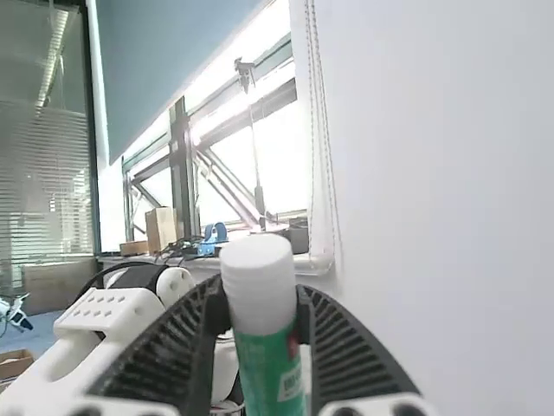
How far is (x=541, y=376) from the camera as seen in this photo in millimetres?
437

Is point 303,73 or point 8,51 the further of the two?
point 8,51

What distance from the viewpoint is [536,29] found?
448mm

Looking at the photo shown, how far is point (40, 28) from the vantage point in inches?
116.52

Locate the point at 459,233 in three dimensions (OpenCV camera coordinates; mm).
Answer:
(232, 34, 524)

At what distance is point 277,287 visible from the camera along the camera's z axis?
115 millimetres

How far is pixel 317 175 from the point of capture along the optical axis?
0.77m

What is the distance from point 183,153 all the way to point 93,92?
1.54 m

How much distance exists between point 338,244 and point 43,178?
9.327ft

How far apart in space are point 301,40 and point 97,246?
8.904ft

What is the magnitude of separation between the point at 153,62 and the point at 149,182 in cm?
119.5

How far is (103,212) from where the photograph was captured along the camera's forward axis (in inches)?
119.41

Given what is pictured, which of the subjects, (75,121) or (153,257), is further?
(75,121)

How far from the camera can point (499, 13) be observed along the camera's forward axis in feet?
1.59

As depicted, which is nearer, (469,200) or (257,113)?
(469,200)

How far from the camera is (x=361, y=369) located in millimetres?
86

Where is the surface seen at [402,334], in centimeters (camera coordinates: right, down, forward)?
(17.7, 19.0, 59.3)
